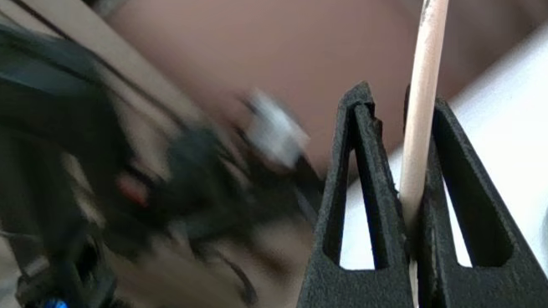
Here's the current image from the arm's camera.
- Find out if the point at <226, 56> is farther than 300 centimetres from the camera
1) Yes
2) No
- 2) No
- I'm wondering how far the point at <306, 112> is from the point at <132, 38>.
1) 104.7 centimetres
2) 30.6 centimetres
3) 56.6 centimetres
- 3) 56.6 centimetres
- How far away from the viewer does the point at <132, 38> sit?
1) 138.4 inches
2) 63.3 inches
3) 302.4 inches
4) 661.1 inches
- 2) 63.3 inches
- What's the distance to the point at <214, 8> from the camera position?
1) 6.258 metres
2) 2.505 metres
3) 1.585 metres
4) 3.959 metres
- 3) 1.585 metres
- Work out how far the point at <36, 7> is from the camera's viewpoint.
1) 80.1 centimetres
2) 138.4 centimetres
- 2) 138.4 centimetres
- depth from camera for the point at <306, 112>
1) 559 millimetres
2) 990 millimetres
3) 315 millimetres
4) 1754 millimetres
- 4) 1754 millimetres
